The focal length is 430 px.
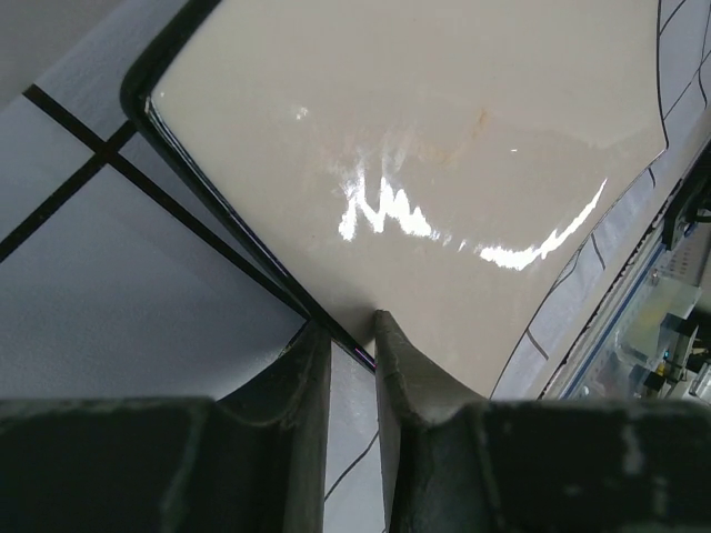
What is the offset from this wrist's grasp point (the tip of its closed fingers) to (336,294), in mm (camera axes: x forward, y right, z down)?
(-11, -5, -10)

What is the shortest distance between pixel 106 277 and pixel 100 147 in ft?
0.092

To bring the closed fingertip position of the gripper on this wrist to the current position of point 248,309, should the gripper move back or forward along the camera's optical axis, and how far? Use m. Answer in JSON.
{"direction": "back", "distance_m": 0.025}

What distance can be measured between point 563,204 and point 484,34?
122 millimetres

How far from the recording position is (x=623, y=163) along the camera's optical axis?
0.275m

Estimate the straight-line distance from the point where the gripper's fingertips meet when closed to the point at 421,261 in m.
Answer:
0.036

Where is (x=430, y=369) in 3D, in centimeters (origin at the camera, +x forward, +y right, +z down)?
(9.4, 1.6, 2.2)

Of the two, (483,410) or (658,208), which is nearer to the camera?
(483,410)

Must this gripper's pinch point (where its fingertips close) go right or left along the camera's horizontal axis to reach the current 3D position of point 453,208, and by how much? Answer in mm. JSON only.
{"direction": "right", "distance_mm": 39}

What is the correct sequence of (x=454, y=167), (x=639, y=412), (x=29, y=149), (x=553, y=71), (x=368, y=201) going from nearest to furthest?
(x=639, y=412) < (x=29, y=149) < (x=368, y=201) < (x=454, y=167) < (x=553, y=71)

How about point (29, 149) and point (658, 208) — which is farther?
point (658, 208)

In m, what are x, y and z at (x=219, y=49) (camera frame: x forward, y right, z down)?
(0.090, -0.029, -0.046)

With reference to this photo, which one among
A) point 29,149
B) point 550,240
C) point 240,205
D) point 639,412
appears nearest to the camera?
point 639,412

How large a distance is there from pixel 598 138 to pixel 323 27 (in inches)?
7.72

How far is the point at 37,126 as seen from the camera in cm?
7.8

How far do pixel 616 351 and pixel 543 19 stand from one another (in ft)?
1.471

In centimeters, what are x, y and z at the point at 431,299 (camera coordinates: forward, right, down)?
(18.0, 3.0, 1.3)

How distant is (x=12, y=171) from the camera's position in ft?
0.255

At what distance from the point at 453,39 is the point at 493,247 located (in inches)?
3.77

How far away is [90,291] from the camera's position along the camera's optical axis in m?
0.094

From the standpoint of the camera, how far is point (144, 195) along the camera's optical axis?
0.307ft

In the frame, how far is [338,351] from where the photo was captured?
15.9 cm

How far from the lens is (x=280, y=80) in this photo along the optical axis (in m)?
0.101

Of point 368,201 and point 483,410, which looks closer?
point 483,410

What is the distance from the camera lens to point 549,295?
0.922ft

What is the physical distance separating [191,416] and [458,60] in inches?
5.50

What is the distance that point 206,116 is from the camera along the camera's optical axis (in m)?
0.093
